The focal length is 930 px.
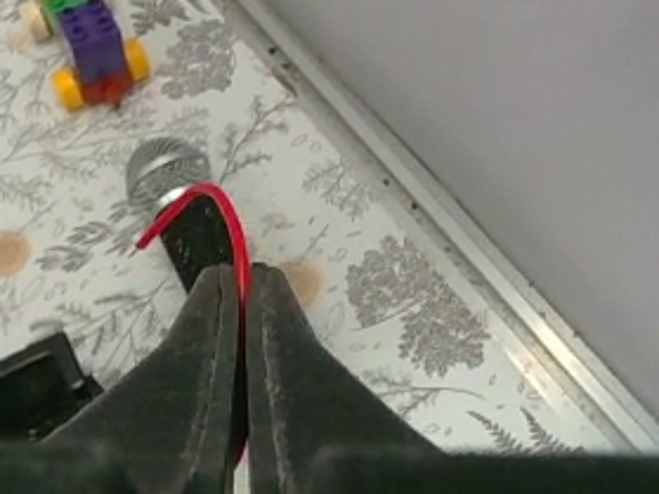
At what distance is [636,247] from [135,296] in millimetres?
275

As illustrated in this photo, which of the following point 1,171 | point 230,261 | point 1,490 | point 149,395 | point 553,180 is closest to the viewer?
point 1,490

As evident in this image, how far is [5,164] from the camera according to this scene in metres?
0.58

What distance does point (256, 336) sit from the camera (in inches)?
4.36

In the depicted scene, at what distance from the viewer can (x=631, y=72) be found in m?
0.37

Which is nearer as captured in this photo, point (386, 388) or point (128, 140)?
point (386, 388)

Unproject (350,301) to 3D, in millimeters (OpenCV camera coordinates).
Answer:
(11, 30, 540)

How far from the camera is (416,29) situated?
503mm

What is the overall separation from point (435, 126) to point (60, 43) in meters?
0.24

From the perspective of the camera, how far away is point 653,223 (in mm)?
427

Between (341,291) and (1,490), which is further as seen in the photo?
(341,291)

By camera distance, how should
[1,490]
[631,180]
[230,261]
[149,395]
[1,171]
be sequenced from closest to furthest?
[1,490] → [149,395] → [631,180] → [230,261] → [1,171]

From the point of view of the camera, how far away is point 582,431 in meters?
0.51

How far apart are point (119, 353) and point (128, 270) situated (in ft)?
0.17

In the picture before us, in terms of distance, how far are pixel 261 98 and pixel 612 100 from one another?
0.26 m

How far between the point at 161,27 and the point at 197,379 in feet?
1.84

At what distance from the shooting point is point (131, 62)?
1.914 feet

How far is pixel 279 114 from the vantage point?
59.2cm

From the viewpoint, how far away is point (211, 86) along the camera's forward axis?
602mm

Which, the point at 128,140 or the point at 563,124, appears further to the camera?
the point at 128,140

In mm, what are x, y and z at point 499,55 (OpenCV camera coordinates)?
(81, -92, 447)

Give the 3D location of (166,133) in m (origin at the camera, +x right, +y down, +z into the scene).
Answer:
(-0.105, -0.073, 0.587)

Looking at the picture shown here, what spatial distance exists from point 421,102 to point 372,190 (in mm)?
62
